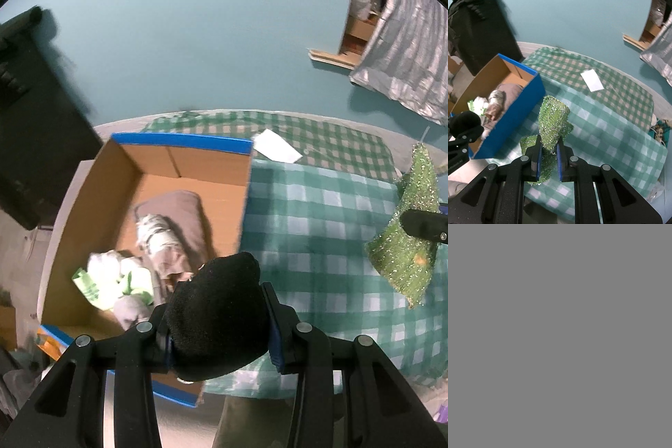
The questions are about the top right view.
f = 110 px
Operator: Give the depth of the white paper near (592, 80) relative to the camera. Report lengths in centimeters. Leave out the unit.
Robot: 74.5
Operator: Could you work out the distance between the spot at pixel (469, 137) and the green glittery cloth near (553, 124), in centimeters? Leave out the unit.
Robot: 13.5
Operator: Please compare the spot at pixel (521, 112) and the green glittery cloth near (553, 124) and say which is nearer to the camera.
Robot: green glittery cloth near (553, 124)
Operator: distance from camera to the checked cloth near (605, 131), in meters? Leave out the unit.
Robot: 0.313
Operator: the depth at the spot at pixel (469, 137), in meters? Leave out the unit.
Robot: 0.117
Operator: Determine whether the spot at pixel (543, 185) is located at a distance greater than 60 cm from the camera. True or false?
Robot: false
